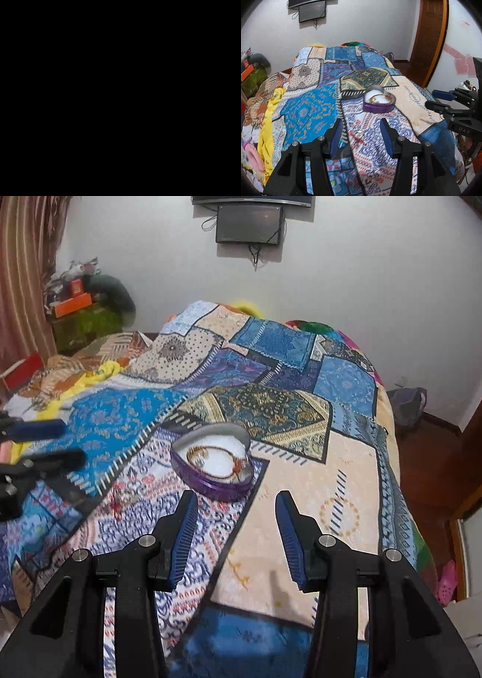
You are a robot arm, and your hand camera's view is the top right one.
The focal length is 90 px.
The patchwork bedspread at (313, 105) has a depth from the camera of 266 millimetres.
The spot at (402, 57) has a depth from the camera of 1991 millimetres.
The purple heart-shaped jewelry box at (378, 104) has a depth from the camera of 240 millimetres.
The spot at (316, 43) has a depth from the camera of 1132 millimetres.
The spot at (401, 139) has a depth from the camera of 69 millimetres.
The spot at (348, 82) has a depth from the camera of 336 millimetres.
